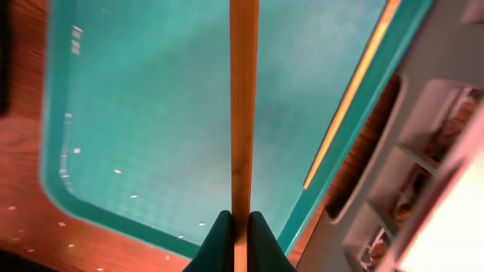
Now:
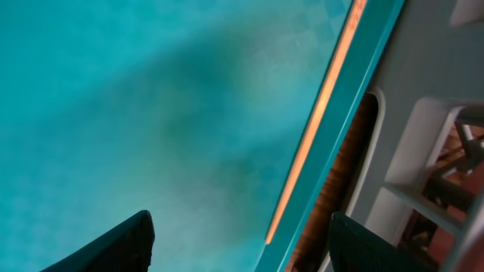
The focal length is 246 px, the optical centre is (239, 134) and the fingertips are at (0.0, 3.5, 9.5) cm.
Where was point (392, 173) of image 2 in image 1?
[404, 135]
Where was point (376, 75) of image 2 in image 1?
[403, 60]
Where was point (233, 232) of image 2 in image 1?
[278, 176]
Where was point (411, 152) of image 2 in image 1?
[419, 119]
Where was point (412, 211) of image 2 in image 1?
[414, 164]
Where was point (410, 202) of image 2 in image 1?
[412, 156]
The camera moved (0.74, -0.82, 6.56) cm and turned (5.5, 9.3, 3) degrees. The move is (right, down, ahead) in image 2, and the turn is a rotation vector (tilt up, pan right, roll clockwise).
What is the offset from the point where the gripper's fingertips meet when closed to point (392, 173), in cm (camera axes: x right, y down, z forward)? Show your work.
Match in image 1: (404, 135)
Lens distortion: small
With the camera's turn undone = (404, 135) rotated by (-5.5, -9.3, -3) degrees = (352, 151)
Disparity in x = 352 − 392 = -40 px
Pixels from centre = 352 − 239 = 113 px
Depth = (focal length × move right − pixels from centre × move ahead) ÷ disparity = (246 × 0.74 − 113 × 6.56) ÷ (-40) = (182.04 − 741.28) ÷ (-40) = -559.24 ÷ (-40) = 14.0 cm
Right of the camera = (x − centre x) × depth ÷ focal length = (392 − 239) × 14.0 ÷ 246 = 8.7 cm
Down from the camera = (y − centre y) × depth ÷ focal length = (173 − 134) × 14.0 ÷ 246 = 2.2 cm
Offset = (right, down, depth) − fingertips = (8.7, 2.2, 14.0) − (0.0, 3.5, 9.5) = (8.7, -1.3, 4.5) cm
If I closed now, would that point be between the fingertips? no
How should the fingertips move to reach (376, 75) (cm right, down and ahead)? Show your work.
Match in image 1: (403, 60)
Lens distortion: small
With the camera's turn undone = (403, 60) rotated by (-5.5, -9.3, -3) degrees = (345, 84)
Disparity in x = 345 − 376 = -31 px
Pixels from centre = 345 − 239 = 106 px
Depth = (focal length × move right − pixels from centre × move ahead) ÷ disparity = (246 × 0.74 − 106 × 6.56) ÷ (-31) = (182.04 − 695.36) ÷ (-31) = -513.32 ÷ (-31) = 16.6 cm
Right of the camera = (x − centre x) × depth ÷ focal length = (376 − 239) × 16.6 ÷ 246 = 9.2 cm
Down from the camera = (y − centre y) × depth ÷ focal length = (75 − 134) × 16.6 ÷ 246 = -4.0 cm
Offset = (right, down, depth) − fingertips = (9.2, -4.0, 16.6) − (0.0, 3.5, 9.5) = (9.2, -7.5, 7.1) cm
If I closed now, would that point be between the fingertips? no
